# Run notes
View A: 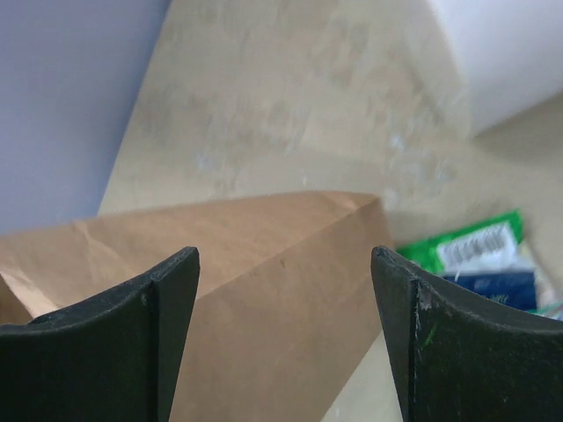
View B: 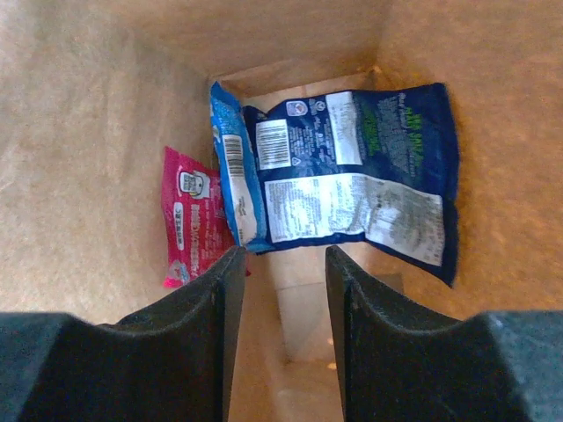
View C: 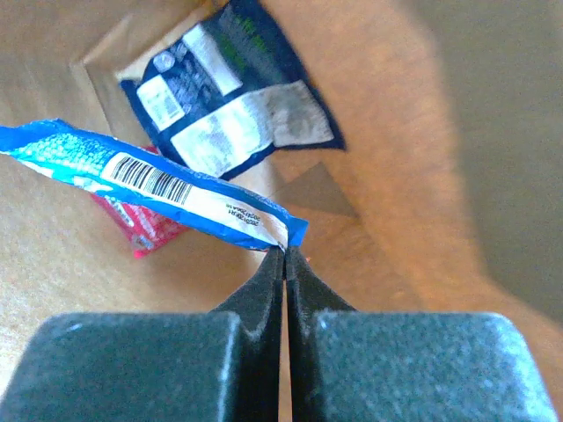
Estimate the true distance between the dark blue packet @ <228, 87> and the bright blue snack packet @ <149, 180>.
22.4 centimeters
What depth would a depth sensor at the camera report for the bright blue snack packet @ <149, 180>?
13.3 centimeters
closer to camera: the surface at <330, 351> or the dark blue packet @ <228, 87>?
the surface at <330, 351>
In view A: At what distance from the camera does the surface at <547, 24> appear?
22.7 centimeters
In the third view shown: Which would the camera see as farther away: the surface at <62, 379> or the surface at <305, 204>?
the surface at <305, 204>
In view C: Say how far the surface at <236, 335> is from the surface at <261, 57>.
29.3 centimeters
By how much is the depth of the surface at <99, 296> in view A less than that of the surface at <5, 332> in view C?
15.3 centimeters
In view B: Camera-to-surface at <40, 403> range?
3.1 centimeters
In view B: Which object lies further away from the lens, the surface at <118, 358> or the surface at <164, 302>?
the surface at <164, 302>
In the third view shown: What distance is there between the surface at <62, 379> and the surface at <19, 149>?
12.8 centimeters
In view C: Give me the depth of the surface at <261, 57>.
29.0 centimeters
